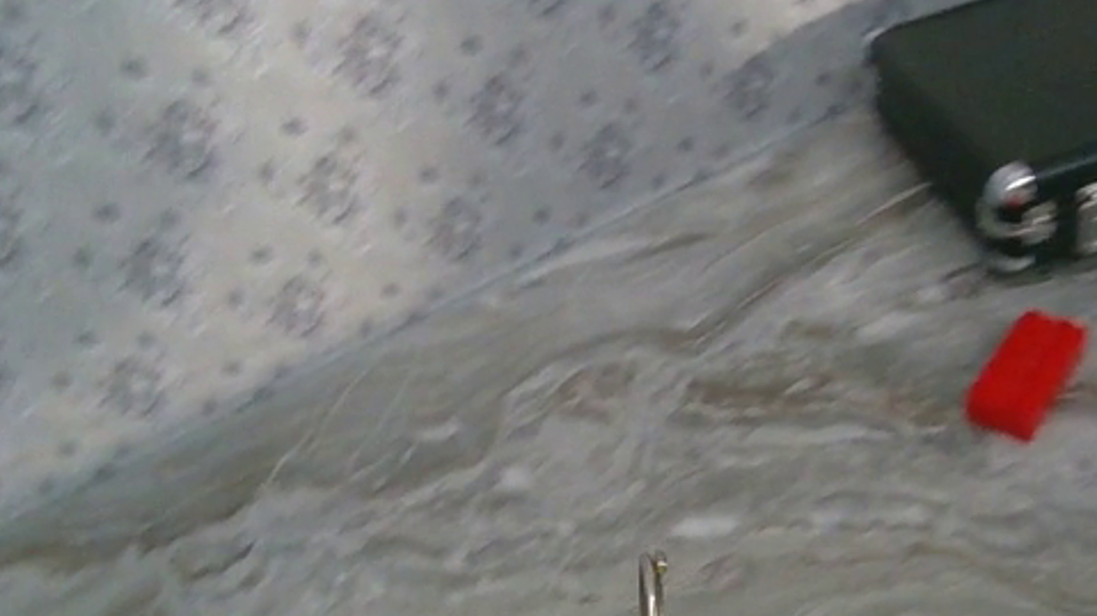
> To grab the plain red block at <1027, 376>, should the gripper move toward the left or right side of the image?
A. right B. left
A
> Suppose the grey marbled worktop at <470, 468> and the plain red block at <1027, 376> trade spots. Would the grey marbled worktop at <470, 468> then be the one farther left in the image?
A. no B. yes
A
